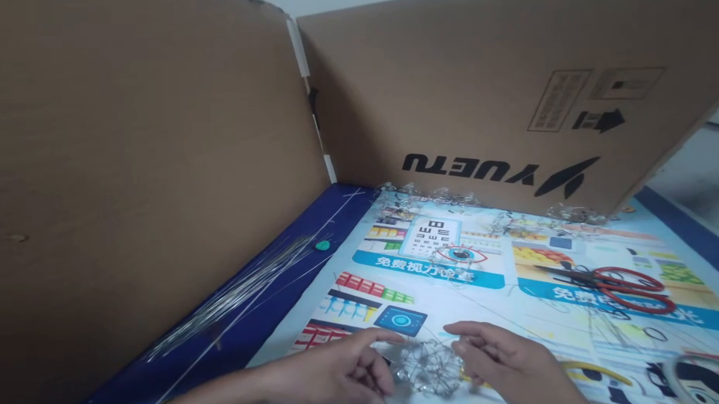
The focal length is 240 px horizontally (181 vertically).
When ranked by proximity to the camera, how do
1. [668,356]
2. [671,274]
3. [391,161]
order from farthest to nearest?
1. [391,161]
2. [671,274]
3. [668,356]

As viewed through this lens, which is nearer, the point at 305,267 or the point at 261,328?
the point at 261,328

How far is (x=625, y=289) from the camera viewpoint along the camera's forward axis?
32.0 centimetres

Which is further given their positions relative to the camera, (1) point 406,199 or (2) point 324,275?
(1) point 406,199

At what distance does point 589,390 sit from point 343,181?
693 mm

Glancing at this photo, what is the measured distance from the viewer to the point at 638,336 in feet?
0.847

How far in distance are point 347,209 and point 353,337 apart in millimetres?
411

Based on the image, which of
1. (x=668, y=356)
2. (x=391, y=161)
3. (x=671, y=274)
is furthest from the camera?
(x=391, y=161)

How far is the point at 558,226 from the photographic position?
45.4 centimetres

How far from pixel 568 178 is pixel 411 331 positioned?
461 millimetres

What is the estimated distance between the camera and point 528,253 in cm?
41.0

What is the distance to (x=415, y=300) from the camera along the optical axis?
33.1 cm

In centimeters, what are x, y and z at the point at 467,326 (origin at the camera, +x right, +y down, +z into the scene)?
(10.6, 16.3, 21.7)

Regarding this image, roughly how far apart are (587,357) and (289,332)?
0.356m

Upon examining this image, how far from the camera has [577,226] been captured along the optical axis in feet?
1.490

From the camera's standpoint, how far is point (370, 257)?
426 mm

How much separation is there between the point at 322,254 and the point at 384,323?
19.9 cm

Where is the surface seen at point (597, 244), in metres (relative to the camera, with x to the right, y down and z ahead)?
(0.434, 0.104, 0.419)

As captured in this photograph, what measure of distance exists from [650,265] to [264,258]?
25.91 inches

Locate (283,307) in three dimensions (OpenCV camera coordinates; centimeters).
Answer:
(-11.1, 20.7, 33.8)

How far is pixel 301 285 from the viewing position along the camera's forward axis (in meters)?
0.378

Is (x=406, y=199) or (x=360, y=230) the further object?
(x=406, y=199)

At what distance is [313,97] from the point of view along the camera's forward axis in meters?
0.612
